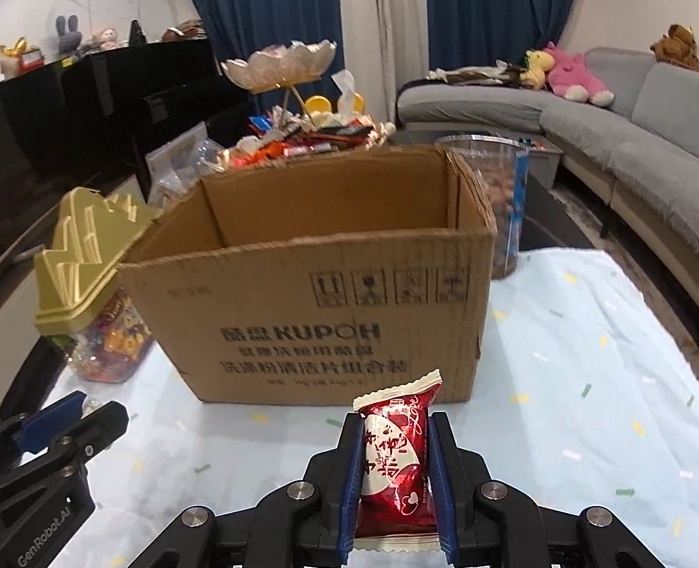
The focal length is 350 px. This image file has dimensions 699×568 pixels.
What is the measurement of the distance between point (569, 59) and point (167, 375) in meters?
2.680

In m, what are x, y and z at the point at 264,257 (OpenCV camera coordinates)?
(-0.043, -0.014, 0.176)

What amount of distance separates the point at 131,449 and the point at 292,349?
0.195m

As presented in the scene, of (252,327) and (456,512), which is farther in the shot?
(252,327)

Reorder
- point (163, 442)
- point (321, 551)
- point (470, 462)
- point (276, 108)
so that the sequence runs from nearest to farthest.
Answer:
point (321, 551) < point (470, 462) < point (163, 442) < point (276, 108)

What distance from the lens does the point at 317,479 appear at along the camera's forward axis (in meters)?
0.077

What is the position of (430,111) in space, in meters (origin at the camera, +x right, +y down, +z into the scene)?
(0.383, -0.893, 1.627)

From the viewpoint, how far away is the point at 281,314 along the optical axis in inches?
7.89

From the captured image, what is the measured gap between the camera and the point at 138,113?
1.294 m

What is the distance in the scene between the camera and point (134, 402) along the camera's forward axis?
11.56 inches

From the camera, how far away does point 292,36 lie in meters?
2.013

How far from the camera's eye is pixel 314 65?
492 mm

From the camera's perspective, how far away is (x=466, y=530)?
0.057m

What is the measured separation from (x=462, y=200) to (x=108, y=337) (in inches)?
13.95

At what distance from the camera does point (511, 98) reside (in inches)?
60.27

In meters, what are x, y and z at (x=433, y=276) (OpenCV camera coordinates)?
(0.041, -0.004, 0.173)

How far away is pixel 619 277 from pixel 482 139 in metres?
0.227

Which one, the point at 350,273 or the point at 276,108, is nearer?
the point at 350,273

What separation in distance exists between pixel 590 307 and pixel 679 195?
2.313 feet

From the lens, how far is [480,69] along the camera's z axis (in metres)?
1.810

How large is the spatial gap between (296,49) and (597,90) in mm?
1982

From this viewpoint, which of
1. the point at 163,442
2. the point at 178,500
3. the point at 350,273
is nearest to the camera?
the point at 350,273

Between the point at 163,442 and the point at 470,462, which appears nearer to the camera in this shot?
the point at 470,462
